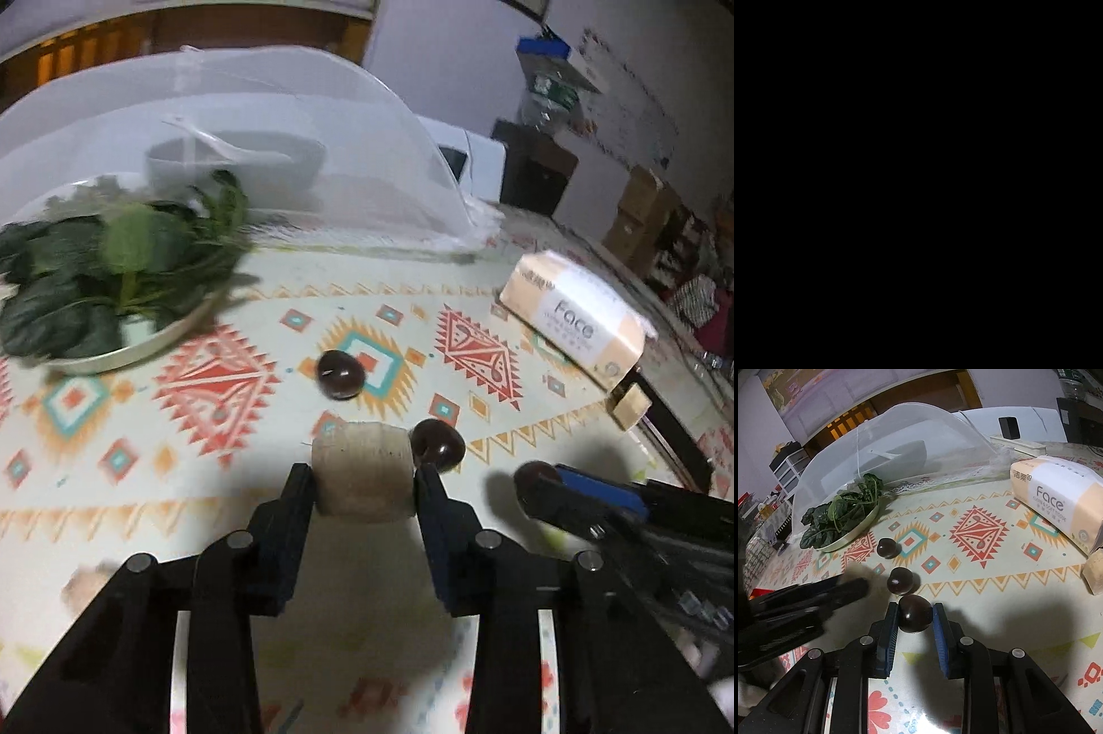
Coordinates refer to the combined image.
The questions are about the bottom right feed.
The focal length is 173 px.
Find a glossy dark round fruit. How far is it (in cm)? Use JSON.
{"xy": [915, 612], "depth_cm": 11.5}
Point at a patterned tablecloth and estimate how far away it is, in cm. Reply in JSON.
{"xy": [1000, 593], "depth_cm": 13.5}
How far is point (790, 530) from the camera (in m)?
1.352
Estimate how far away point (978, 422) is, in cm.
50.4
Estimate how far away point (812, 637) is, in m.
0.083
